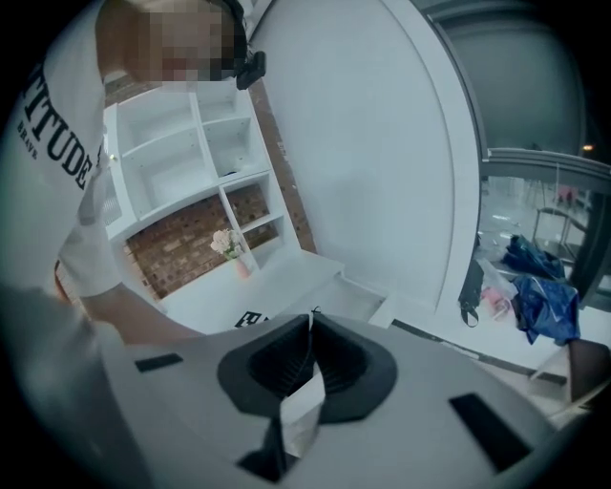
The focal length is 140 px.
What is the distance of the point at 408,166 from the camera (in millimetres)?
489

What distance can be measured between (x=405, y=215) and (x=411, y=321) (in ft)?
2.438

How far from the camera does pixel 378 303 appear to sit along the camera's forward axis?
19.96 inches

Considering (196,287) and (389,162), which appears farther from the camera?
(196,287)

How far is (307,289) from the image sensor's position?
23.41 inches

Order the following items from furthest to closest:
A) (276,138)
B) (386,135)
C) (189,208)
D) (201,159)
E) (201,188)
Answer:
1. (276,138)
2. (189,208)
3. (201,159)
4. (201,188)
5. (386,135)

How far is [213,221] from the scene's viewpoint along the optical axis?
2.771 feet

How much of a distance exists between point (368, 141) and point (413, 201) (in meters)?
0.341

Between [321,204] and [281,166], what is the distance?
455mm

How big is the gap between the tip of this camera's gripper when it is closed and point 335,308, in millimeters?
531

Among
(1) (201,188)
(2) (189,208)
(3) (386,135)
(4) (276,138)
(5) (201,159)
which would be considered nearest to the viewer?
(3) (386,135)

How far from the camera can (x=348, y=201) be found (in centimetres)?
82.8

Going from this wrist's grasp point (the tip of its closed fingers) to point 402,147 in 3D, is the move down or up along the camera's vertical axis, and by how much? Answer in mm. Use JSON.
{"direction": "up", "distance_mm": 446}

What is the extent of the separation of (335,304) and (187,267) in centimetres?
94.0

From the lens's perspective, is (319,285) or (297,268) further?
(297,268)

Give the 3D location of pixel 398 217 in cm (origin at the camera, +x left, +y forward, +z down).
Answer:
(-42.7, 62.9, -12.8)

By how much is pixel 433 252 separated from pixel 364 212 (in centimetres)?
41.3

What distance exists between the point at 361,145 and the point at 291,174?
26.29 inches

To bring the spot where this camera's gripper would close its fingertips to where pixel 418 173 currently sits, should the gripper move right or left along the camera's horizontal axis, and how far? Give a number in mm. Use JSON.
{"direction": "right", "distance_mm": 445}

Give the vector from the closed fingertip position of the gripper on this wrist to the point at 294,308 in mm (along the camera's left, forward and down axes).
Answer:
(57, 457, 216)

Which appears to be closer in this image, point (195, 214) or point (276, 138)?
point (195, 214)

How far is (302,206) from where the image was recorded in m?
1.222

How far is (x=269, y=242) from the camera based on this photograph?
103.0 centimetres

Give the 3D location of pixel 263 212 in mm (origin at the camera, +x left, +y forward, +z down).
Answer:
(346, 1024, -231)

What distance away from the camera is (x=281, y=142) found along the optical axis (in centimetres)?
102.0

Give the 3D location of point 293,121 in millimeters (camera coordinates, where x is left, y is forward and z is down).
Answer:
(114, 825, -847)

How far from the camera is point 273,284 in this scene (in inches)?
26.91
